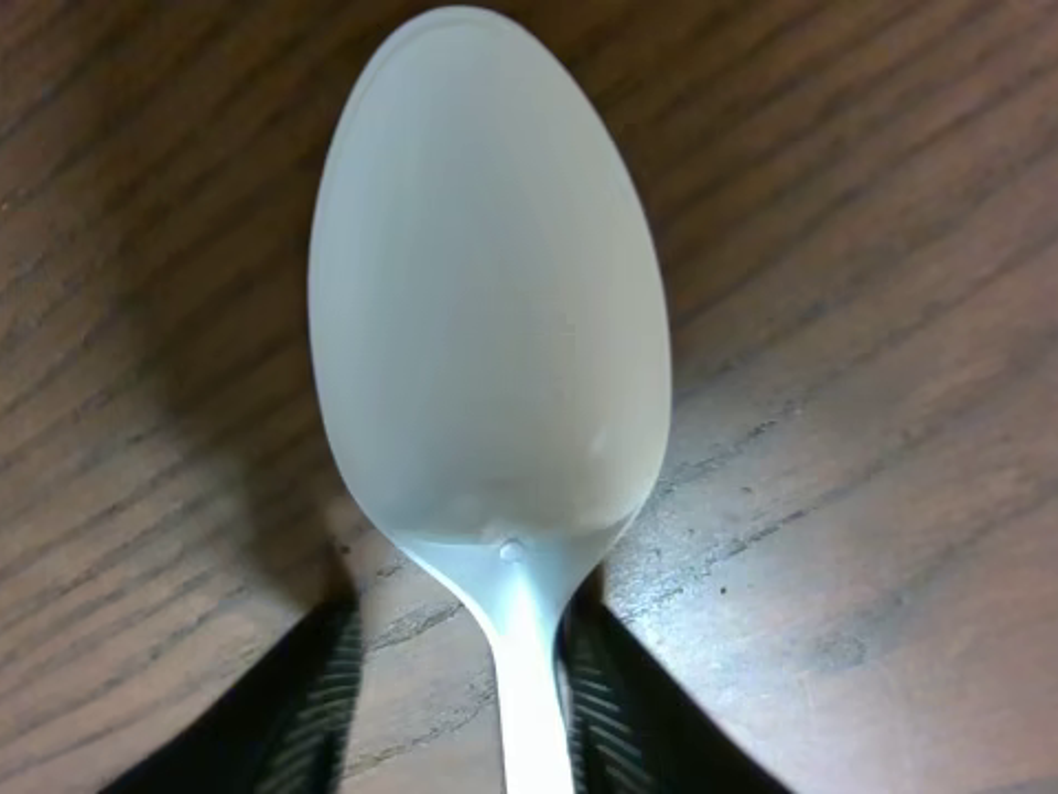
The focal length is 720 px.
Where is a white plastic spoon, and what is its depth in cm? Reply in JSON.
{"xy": [492, 351], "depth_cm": 7.1}
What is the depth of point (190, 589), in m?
0.09
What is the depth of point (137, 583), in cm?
9.2
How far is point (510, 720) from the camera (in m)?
0.10
